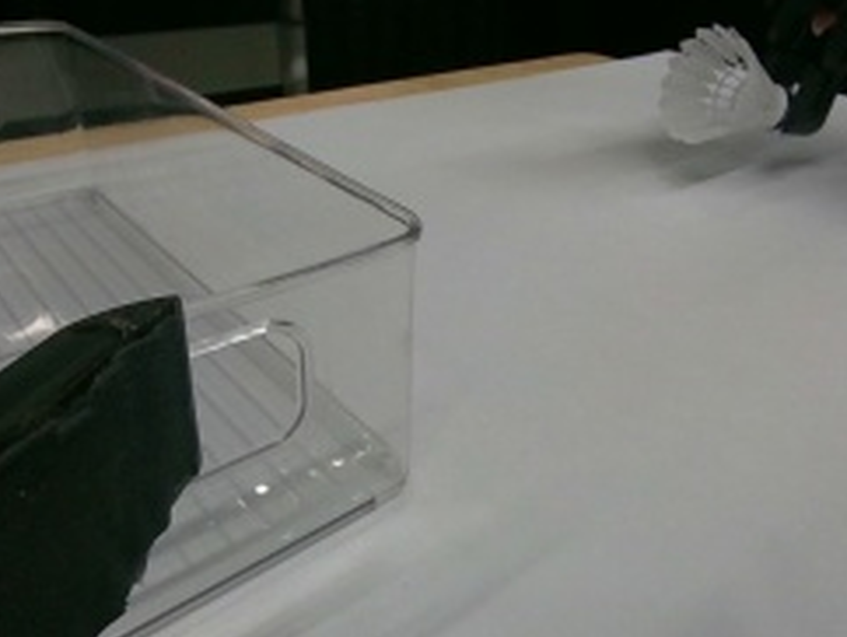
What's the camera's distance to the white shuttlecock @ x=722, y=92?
It's roughly 41.4 cm from the lens.

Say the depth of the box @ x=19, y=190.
Its depth is about 35.2 cm.

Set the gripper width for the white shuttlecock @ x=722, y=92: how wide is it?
I'd estimate 5.6 cm.

